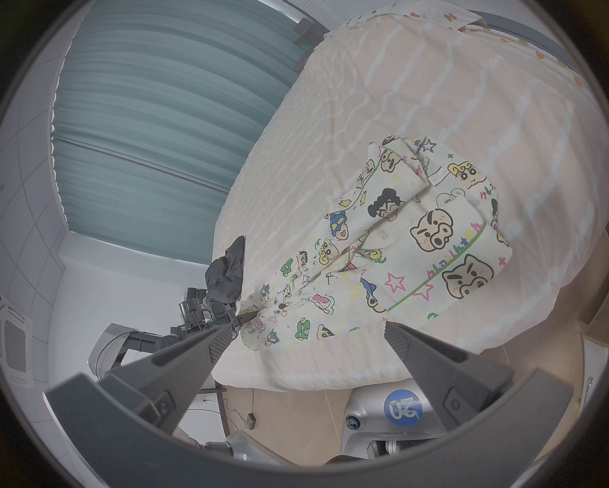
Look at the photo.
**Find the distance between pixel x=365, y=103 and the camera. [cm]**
29.1

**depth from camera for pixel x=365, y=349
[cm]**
20.7

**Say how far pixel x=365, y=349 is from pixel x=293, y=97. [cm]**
115.6

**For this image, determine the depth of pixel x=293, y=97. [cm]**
75.5

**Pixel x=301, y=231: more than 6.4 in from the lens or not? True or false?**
True.

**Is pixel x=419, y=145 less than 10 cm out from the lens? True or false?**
False.

